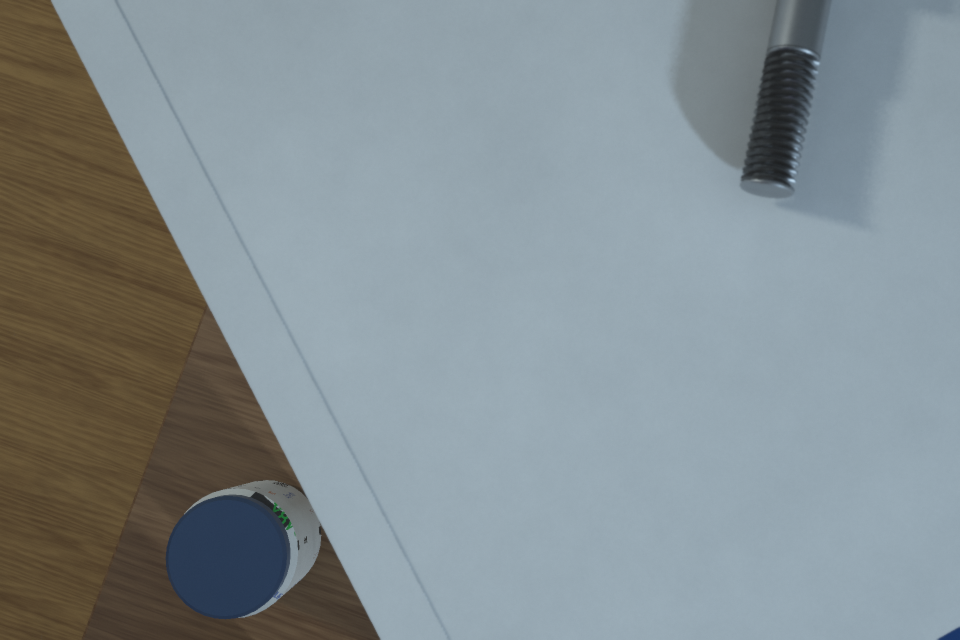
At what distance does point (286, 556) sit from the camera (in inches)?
21.99

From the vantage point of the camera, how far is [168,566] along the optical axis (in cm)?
55.6

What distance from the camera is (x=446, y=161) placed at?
0.238m

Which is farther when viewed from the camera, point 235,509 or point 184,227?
point 235,509

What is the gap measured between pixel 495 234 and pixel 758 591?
0.319 feet

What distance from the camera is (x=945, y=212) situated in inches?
9.32

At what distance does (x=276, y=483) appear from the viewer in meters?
0.650

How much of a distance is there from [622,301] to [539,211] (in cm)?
2.8

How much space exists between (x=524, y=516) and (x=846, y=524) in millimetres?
71

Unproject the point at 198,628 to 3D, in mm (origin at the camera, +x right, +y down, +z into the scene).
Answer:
(-178, 195, 662)

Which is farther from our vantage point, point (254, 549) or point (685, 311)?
point (254, 549)

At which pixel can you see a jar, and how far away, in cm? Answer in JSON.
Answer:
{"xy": [242, 548], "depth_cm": 55.7}

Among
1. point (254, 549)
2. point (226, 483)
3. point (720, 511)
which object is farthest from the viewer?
point (226, 483)

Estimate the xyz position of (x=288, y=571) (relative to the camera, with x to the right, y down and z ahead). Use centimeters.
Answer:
(-10.5, 13.7, 57.3)

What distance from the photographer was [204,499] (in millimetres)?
578

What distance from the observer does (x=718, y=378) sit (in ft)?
0.765

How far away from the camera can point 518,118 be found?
23.9cm

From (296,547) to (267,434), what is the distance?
0.116 meters
